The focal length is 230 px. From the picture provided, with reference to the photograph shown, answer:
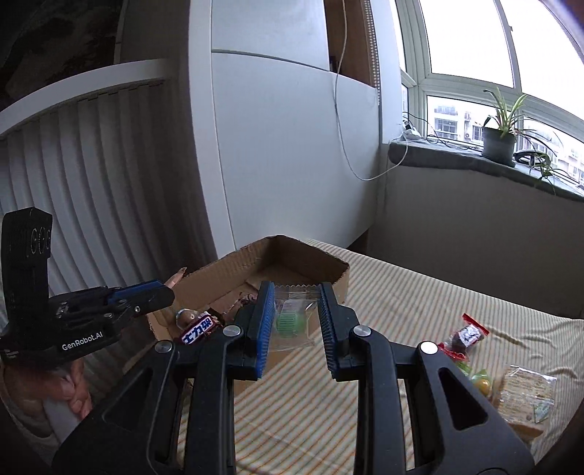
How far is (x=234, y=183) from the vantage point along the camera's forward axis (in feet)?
1.08

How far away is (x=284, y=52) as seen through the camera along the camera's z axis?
31.5cm

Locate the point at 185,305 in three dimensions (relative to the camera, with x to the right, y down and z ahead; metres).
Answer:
(-0.160, 0.111, 0.294)

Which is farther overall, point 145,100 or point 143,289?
point 145,100

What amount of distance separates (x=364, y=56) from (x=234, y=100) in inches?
22.58

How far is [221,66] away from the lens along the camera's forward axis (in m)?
0.24

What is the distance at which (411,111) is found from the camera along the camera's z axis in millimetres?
1096

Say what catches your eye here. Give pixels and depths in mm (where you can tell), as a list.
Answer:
- red-trimmed packet (466, 335): 197 mm
- clear packet (294, 317)
- wrapped cracker pack (525, 395)
- striped cloth (402, 293): 321 mm
- small green-yellow candy (479, 381)

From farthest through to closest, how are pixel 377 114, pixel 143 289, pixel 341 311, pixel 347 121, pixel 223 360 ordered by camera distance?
pixel 377 114 > pixel 347 121 > pixel 143 289 > pixel 341 311 > pixel 223 360

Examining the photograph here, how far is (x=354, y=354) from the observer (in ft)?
0.23

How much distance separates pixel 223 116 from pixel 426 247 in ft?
2.45

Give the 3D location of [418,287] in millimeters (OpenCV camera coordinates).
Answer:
(208, 93, 323)

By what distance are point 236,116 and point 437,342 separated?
423mm

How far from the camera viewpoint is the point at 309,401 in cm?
18.5

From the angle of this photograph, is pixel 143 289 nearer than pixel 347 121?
Yes

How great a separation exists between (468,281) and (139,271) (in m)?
0.96

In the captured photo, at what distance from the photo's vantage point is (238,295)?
1.124 feet

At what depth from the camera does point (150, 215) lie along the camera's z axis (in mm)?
350
